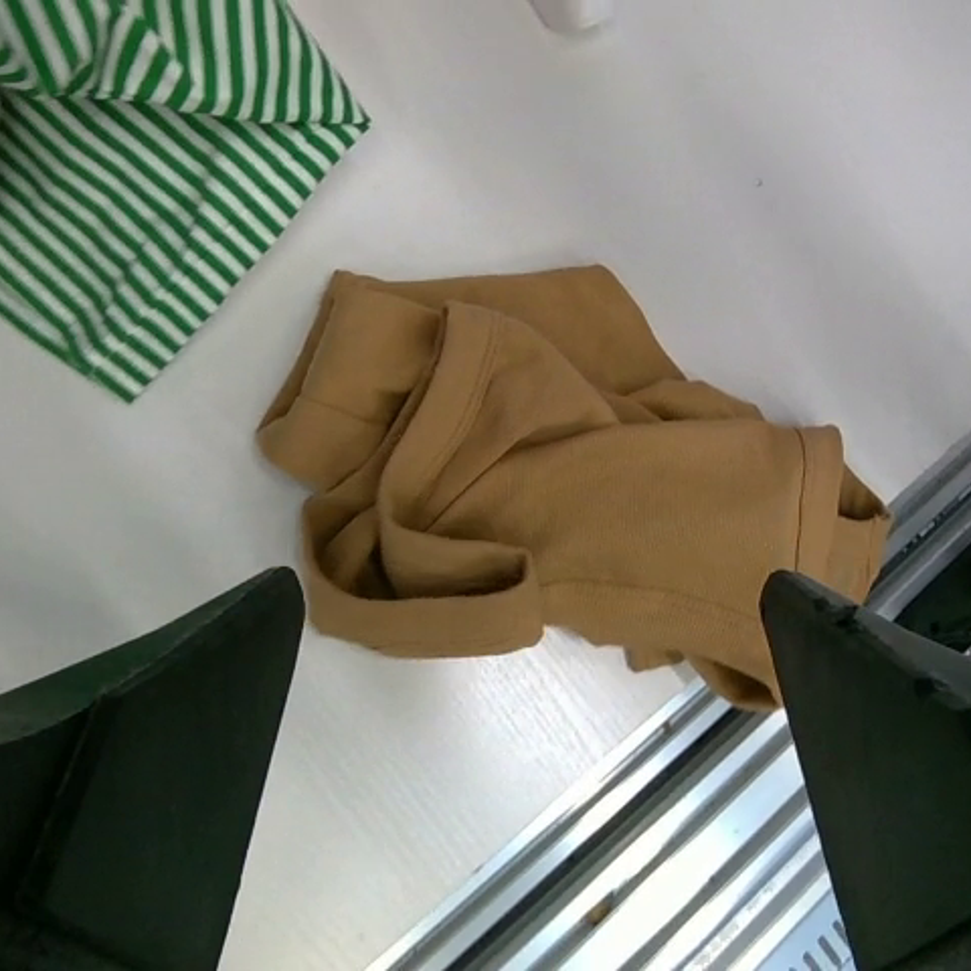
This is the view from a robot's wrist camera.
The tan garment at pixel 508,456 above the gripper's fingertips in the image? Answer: yes
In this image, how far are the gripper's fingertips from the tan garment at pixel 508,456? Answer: 18.3 centimetres
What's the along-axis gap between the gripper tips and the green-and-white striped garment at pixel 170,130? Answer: 23.5 centimetres
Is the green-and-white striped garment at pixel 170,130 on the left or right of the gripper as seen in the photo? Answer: left
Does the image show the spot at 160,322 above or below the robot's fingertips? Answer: above
